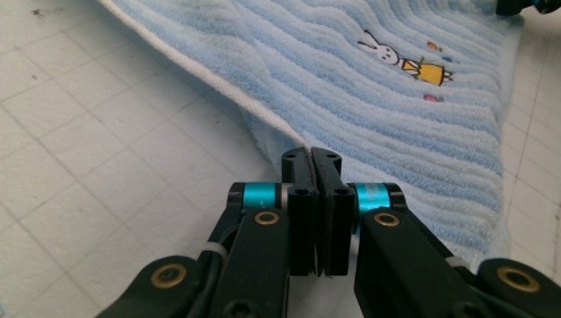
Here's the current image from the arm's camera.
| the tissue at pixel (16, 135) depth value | Not in frame. |
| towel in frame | Yes. |
